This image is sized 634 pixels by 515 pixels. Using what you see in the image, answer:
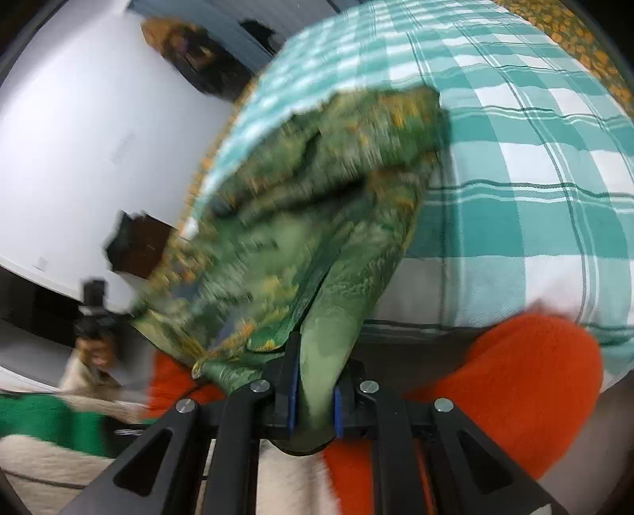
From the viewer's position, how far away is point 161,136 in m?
1.787

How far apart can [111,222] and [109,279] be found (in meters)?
0.486

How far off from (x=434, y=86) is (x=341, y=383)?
50.0 centimetres

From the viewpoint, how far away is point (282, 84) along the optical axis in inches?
28.09

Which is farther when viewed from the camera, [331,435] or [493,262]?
[493,262]

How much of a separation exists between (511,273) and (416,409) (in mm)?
210

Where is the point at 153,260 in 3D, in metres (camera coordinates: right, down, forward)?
(-1.174, -0.087, 1.505)

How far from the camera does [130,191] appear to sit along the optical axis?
1.616 m

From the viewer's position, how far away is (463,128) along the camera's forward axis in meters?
0.250

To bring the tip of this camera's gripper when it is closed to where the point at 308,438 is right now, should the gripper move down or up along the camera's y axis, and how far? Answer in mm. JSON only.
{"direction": "down", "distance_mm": 29}

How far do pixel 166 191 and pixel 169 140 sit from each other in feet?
1.871

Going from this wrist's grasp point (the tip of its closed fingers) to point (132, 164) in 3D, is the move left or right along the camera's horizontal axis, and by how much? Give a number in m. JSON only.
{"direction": "left", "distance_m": 1.656}

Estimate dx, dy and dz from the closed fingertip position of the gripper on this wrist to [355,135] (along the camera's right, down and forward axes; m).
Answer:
(0.042, -0.179, 0.092)

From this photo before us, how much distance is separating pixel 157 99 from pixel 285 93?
2183 millimetres

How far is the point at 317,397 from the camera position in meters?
0.084

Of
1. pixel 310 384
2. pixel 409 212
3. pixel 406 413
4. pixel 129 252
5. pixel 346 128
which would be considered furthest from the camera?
pixel 129 252

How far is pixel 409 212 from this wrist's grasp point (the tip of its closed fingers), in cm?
10.8

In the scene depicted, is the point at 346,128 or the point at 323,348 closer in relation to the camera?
the point at 323,348

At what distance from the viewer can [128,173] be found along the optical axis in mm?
1572

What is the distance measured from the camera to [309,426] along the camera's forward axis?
0.080m

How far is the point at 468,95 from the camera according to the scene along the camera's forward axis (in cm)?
25.7

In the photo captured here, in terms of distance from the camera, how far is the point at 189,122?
2024 mm

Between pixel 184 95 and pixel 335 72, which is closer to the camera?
pixel 335 72

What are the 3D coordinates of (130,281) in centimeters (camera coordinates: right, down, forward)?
(-155.8, 7.1, 163.0)

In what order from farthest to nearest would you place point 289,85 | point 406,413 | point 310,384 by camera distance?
1. point 289,85
2. point 310,384
3. point 406,413

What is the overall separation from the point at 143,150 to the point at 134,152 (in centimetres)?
9.7

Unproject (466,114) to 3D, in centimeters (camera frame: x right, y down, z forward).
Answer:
(23.0, -23.8, 25.2)
